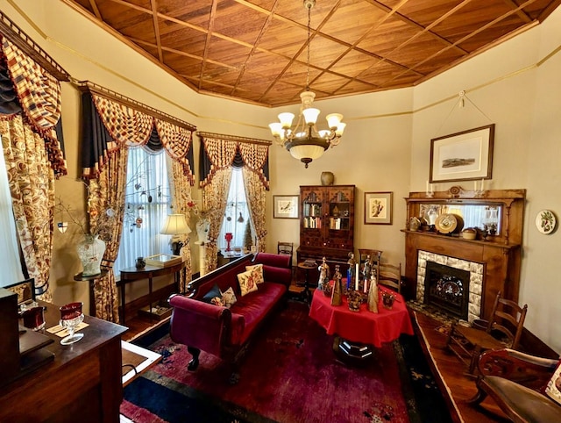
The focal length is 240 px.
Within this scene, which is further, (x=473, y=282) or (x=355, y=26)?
(x=473, y=282)

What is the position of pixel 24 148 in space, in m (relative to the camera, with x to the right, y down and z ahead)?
(-2.12, -0.52, 1.95)

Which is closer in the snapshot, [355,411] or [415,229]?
[355,411]

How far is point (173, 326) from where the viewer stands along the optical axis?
8.31 feet

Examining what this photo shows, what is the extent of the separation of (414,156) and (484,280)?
2340 mm

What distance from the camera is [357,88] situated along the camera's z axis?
4629 mm

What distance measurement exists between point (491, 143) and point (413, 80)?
1817 mm

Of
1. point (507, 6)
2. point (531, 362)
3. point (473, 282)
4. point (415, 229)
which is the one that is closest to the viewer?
point (531, 362)

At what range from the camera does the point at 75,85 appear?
8.81ft

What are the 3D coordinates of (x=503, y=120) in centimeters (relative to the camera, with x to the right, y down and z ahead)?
(306, -125, 323)

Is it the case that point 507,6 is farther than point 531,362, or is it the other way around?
point 507,6

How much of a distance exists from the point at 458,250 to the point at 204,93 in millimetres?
5271

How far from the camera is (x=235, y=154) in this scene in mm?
4930

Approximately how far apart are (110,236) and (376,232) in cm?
450

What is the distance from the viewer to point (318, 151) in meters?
2.63

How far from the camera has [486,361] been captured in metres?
2.00

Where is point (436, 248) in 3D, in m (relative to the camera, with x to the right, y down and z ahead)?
(2.60, 0.62, 3.93)

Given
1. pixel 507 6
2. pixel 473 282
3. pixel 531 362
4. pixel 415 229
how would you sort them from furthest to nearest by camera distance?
pixel 415 229 > pixel 473 282 > pixel 507 6 > pixel 531 362

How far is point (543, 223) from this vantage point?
8.99 feet

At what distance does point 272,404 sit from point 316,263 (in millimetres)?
2682

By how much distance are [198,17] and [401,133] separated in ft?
12.6

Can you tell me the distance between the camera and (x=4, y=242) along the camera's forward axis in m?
2.05

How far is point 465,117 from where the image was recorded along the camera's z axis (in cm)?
367
